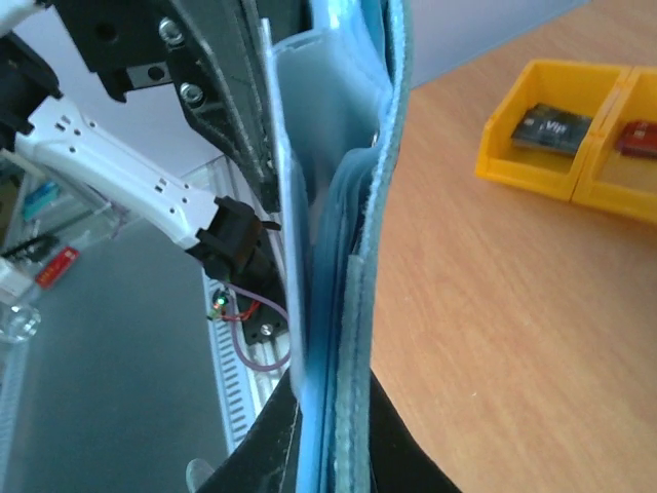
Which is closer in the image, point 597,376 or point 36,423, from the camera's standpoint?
point 597,376

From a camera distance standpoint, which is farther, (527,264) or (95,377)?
(95,377)

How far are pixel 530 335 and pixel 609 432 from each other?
107 millimetres

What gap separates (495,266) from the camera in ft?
1.60

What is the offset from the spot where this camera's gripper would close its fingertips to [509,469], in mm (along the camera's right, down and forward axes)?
(172, 178, 278)

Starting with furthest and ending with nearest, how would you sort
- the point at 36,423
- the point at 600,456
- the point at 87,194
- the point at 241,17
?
the point at 87,194, the point at 36,423, the point at 600,456, the point at 241,17

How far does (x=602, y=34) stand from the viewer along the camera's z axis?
2.092ft

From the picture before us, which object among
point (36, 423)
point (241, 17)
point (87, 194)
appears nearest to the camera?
point (241, 17)

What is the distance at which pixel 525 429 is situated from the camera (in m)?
0.39

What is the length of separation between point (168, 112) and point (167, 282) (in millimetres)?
293

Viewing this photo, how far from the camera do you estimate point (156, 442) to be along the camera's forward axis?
0.50 meters

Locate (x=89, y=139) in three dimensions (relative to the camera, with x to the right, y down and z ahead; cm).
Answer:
(-23.3, -10.3, 39.5)

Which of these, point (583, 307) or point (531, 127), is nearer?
point (583, 307)

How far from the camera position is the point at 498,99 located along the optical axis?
63.6 cm

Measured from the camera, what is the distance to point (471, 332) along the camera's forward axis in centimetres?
45.4

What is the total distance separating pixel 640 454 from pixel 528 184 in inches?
11.71

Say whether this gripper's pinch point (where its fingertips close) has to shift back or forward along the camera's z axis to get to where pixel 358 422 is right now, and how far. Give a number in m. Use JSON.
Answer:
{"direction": "back", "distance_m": 0.030}

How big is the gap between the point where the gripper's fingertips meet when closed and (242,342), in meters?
0.47

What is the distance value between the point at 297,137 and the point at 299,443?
6.1 centimetres

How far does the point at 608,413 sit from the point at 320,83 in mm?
434

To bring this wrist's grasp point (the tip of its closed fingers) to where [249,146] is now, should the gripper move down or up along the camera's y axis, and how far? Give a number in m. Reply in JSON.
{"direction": "up", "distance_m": 0.056}

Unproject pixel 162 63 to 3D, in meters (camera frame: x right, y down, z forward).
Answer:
(-0.059, -0.065, 0.144)

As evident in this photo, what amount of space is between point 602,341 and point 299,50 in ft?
1.49

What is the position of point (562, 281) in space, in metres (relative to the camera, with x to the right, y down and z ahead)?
(0.266, 0.043, 0.451)

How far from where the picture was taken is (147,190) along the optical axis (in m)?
0.42

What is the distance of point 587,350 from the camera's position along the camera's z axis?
0.41 metres

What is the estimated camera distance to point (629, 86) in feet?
1.54
